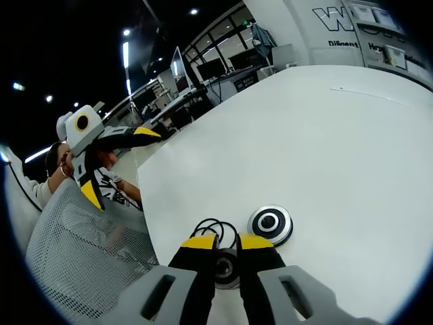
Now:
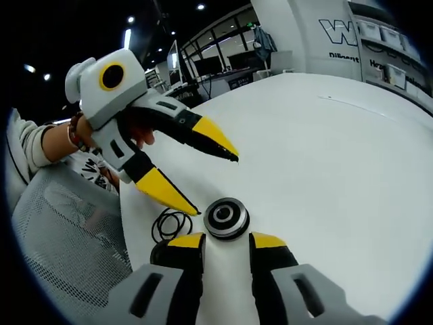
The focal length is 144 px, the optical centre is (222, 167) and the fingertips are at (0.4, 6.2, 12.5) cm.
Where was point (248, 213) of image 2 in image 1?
[292, 220]
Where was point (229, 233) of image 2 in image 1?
[276, 242]
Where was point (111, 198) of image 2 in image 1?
[132, 212]
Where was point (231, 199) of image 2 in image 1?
[273, 206]
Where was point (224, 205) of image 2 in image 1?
[268, 213]
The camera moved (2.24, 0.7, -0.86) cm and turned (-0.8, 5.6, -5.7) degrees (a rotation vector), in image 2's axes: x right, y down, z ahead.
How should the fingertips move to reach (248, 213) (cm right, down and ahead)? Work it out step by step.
In image 1: (292, 220)
Lens distortion: too large to triangulate
Depth by eye ≈ 13.5 cm
Right of the camera ≈ 2.6 cm
Down from the camera ≈ 4.6 cm
From the fingertips = (right, down, depth) - fingertips = (2.6, 4.6, 13.5) - (0.4, 6.2, 12.5) = (2.2, -1.6, 1.0) cm
Would closing now pinch that exact spot? maybe
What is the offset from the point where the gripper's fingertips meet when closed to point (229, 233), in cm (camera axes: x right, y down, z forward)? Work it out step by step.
In image 1: (276, 242)
Lens distortion: too large to triangulate
Depth by eye ≈ 11.6 cm
Right of the camera ≈ 0.6 cm
Down from the camera ≈ 5.8 cm
From the fingertips = (right, down, depth) - fingertips = (0.6, 5.8, 11.6) - (0.4, 6.2, 12.5) = (0.2, -0.4, -0.9) cm
Would closing now pinch that exact spot? yes
